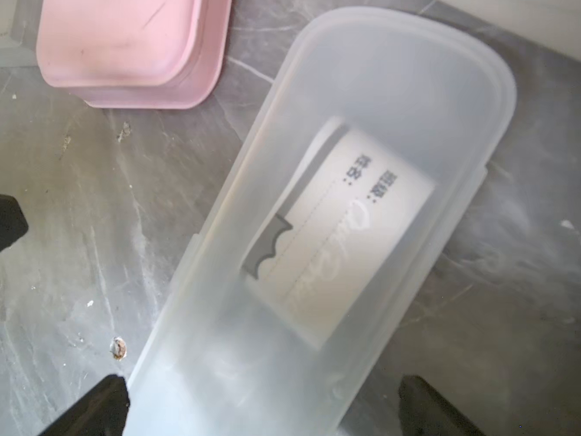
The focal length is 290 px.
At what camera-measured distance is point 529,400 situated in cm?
10.4

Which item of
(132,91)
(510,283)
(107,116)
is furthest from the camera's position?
(107,116)

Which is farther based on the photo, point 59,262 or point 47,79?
point 59,262

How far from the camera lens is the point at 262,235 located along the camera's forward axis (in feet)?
0.423

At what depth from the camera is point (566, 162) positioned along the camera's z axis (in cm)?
10.7

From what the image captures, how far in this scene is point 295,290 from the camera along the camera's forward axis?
0.124m

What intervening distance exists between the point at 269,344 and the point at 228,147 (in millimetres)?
85

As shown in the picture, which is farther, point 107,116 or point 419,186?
point 107,116

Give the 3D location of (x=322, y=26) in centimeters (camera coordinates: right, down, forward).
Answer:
(1.3, -7.7, 13.0)

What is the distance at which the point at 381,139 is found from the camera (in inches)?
4.75

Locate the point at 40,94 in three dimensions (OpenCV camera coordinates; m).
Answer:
(-0.161, -0.074, 0.171)

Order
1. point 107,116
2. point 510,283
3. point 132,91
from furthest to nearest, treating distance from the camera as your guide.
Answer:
point 107,116, point 132,91, point 510,283

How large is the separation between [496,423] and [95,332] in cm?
17.9

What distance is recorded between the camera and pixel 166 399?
0.437 feet

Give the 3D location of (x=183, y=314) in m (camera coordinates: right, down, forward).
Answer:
(-0.052, 0.044, 0.135)

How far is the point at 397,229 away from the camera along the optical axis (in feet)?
0.384

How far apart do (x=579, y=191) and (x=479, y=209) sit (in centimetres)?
2.7

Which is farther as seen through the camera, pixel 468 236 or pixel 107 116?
pixel 107 116

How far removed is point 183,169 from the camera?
0.141 m

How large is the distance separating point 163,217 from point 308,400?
0.102 meters

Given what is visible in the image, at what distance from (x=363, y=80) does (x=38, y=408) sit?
0.237 metres

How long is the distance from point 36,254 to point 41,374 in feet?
0.218

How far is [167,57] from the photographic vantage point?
12.0 centimetres
